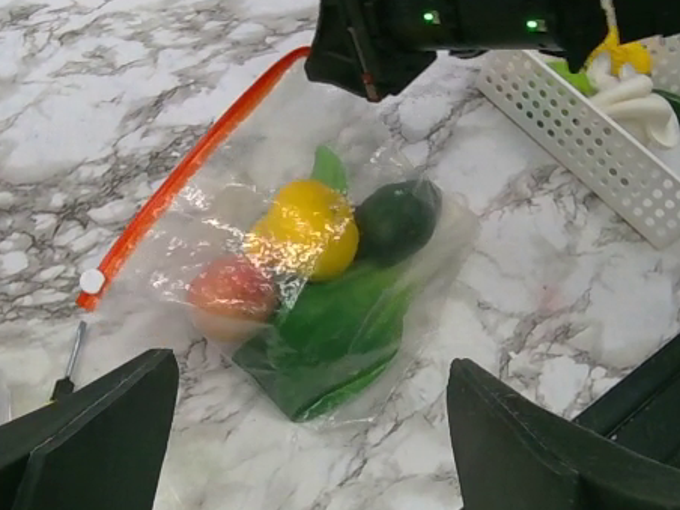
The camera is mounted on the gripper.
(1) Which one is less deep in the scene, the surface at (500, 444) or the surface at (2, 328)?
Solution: The surface at (500, 444)
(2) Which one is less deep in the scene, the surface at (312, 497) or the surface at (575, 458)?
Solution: The surface at (575, 458)
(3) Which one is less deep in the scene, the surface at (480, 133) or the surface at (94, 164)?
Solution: The surface at (94, 164)
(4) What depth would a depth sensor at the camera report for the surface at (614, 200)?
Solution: 24.0 inches
